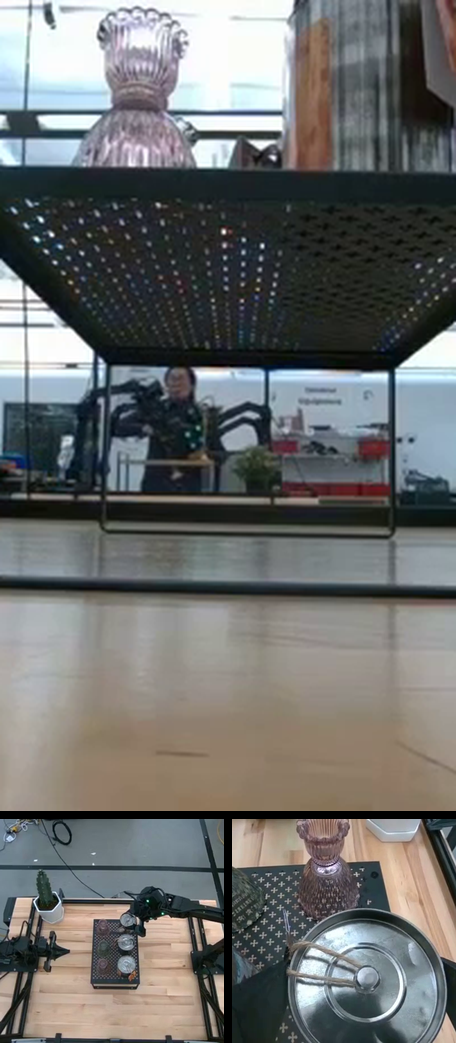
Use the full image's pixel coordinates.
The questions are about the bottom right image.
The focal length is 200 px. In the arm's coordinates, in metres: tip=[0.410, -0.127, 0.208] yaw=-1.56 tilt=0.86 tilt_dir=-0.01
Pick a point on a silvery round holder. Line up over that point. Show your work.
Silvery round holder: pixel (366, 977)
Where the gripper would land: (363, 967)
Gap right in the image ≈ 0.001 m
Gap up in the image ≈ -0.007 m
Image right, in the arm's axes = (cos(yaw), sin(yaw)) = (cos(-1.56), sin(-1.56)) = (0.011, -1.000)
Image up, in the arm's axes = (-sin(yaw), cos(yaw)) = (1.000, 0.011)
Move = gap right × image right + gap up × image up = 0.001 × (0.011, -1.000) + (-0.007) × (1.000, 0.011) = (-0.007, -0.001) m
Goal = tip + move = (0.410, -0.127) + (-0.007, -0.001) = (0.403, -0.128) m
Length of the move = √((-0.007)² + (-0.001)²) = 0.007 m
Lined up before the move (within 0.02 m)? 0.007 < 0.02, so yes
